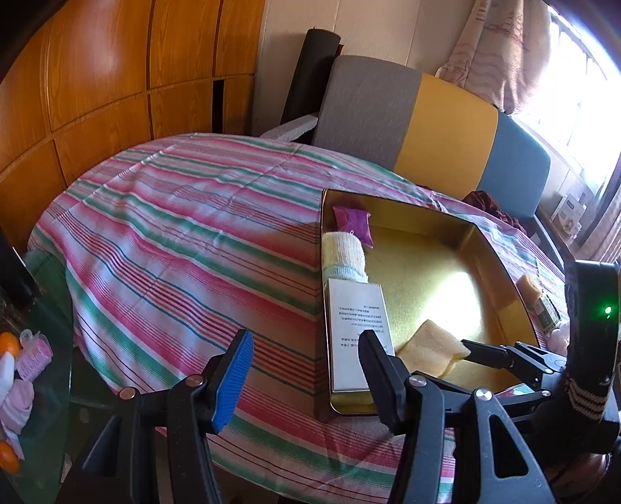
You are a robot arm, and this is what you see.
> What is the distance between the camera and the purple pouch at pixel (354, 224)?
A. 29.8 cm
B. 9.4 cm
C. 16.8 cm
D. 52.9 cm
A
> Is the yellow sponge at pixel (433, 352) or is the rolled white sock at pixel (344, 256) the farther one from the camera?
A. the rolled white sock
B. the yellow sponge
A
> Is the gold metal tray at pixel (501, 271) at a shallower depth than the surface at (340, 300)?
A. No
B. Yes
A
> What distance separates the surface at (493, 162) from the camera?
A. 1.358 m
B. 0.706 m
B
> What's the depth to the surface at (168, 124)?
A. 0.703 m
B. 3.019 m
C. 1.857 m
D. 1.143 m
A
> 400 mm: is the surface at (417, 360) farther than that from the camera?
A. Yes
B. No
B
